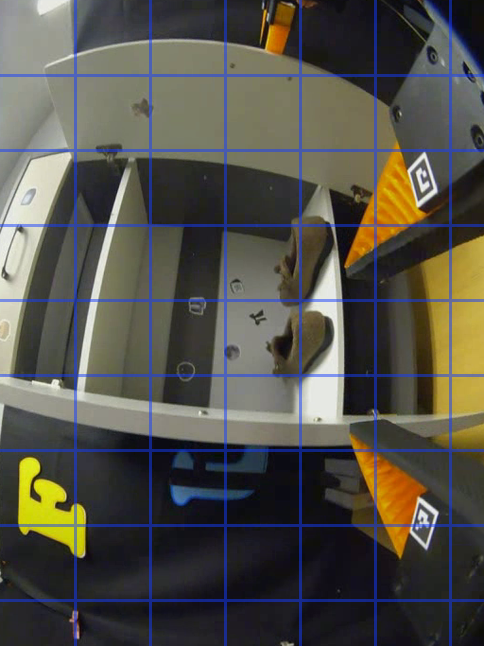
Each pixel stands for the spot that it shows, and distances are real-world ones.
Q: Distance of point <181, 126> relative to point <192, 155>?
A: 80 millimeters or so.
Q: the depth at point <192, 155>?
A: Its depth is about 532 millimeters.
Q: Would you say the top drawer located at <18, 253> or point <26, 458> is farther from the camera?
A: I think point <26, 458>.
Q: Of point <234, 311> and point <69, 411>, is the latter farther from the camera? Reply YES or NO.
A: NO
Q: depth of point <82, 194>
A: The depth is 628 millimeters.
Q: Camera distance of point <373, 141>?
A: Looks like 422 millimeters.
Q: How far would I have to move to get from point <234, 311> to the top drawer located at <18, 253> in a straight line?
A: 587 millimeters or so.
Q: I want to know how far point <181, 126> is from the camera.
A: 456 millimeters.
